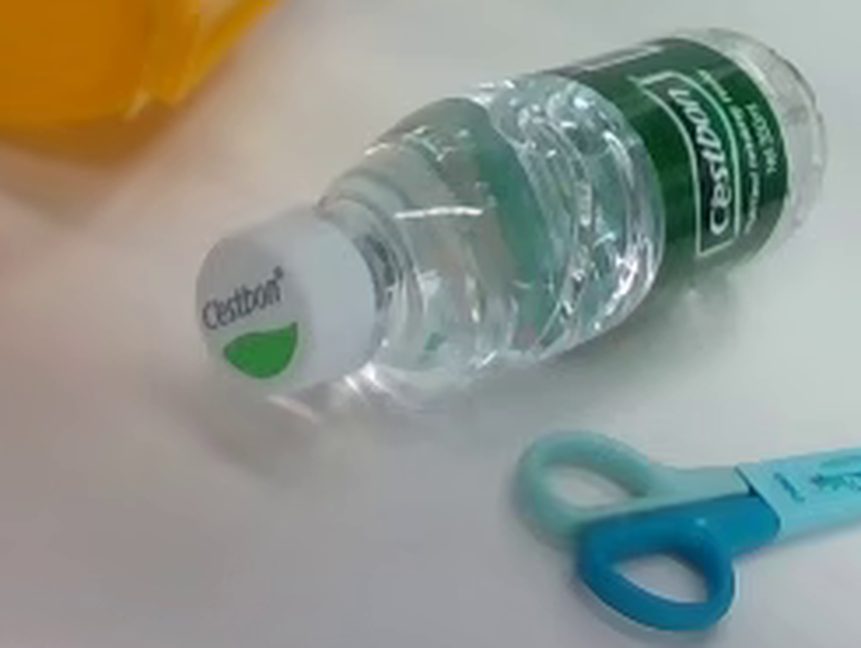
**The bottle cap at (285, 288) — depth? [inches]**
The estimated depth of the bottle cap at (285, 288) from the camera is 15.4 in.

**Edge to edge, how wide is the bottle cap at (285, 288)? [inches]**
A gripper closing on the bottle cap at (285, 288) needs an opening of about 1.3 in.

